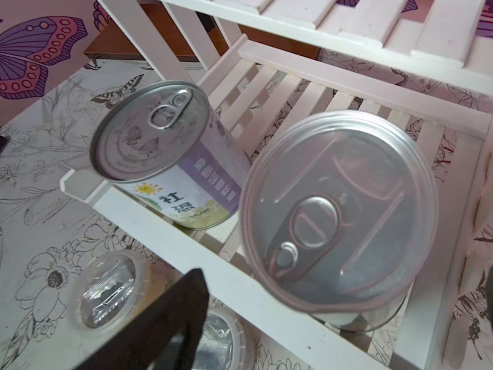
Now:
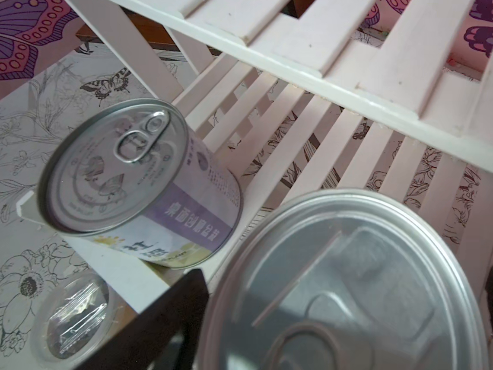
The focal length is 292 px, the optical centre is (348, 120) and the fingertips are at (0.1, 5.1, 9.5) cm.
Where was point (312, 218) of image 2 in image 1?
[313, 131]
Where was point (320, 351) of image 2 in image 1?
[323, 208]
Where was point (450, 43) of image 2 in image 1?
out of view
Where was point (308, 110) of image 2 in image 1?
[305, 96]
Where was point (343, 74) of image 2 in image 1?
[330, 25]
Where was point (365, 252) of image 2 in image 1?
[352, 150]
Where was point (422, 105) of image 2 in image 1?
[384, 37]
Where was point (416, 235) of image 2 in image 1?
[387, 133]
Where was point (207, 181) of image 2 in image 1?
[225, 146]
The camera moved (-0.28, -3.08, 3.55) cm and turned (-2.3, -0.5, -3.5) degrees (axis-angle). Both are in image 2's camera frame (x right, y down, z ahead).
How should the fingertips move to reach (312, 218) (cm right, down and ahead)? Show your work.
Match in image 1: (313, 131)
Lens distortion: small
Corrected for the turn = (313, 131) rotated by (2.3, 0.5, 3.5) degrees = (315, 117)
Disparity in y = 117 − 218 = -101 px
Pixels from centre = 117 − 120 = -3 px
Depth = (focal length × move down − pixels from centre × move ahead) ÷ disparity = (292 × (-3.08) − (-3) × 3.55) ÷ (-101) = (-899.36 − (-10.65)) ÷ (-101) = -888.71 ÷ (-101) = 8.8 cm
Right of the camera ≈ -1.1 cm
Down from the camera ≈ 2.7 cm
From the fingertips = (right, down, depth) − fingertips = (-1.1, 2.7, 8.8) − (0.1, 5.1, 9.5) = (-1.2, -2.4, -0.7) cm
If I closed now, would that point be between the fingertips? no
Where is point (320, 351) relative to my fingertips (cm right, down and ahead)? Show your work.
Match in image 1: (323, 208)
Lens distortion: small
Corrected for the turn = (323, 208) rotated by (2.3, 0.5, 3.5) degrees = (321, 194)
Disparity in y = 194 − 351 = -157 px
Pixels from centre = 194 − 120 = 74 px
Depth = (focal length × move down − pixels from centre × move ahead) ÷ disparity = (292 × (-3.08) − 74 × 3.55) ÷ (-157) = (-899.36 − 262.7) ÷ (-157) = -1162.06 ÷ (-157) = 7.4 cm
Right of the camera ≈ -0.7 cm
Down from the camera ≈ 5.5 cm
From the fingertips = (right, down, depth) − fingertips = (-0.7, 5.5, 7.4) − (0.1, 5.1, 9.5) = (-0.8, 0.4, -2.1) cm
If I closed now, would that point be between the fingertips? yes
